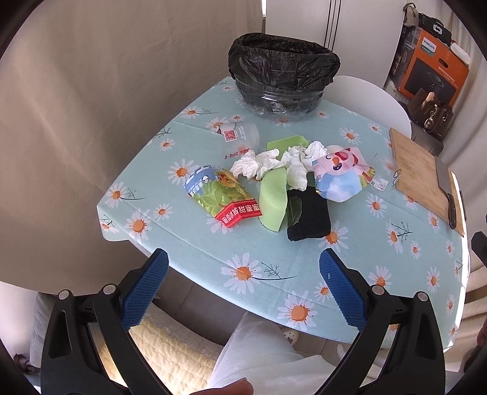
Input: Give the 3D coordinates of the loose snack wrapper relative to the camera origin, in mm, with the axis convention x right, y down, z forward.
Output: (-30, 0, 276)
